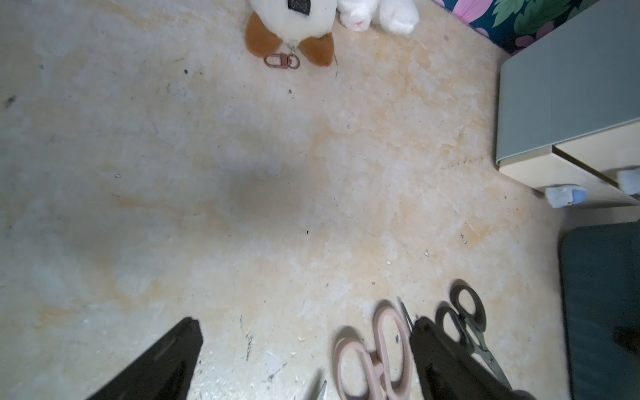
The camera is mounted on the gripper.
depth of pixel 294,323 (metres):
0.173
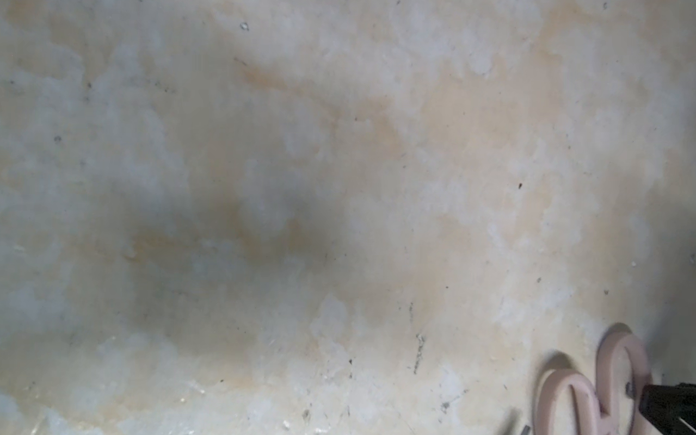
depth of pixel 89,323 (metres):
0.117
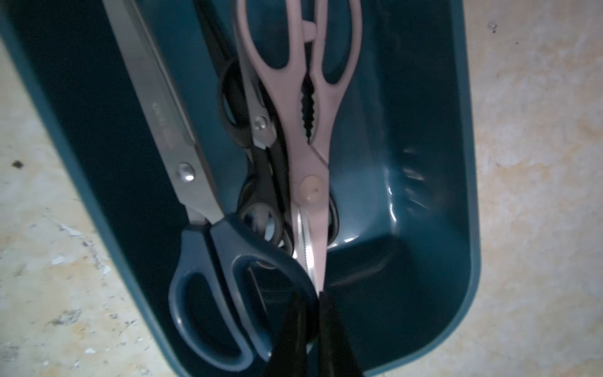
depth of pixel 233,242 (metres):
0.084
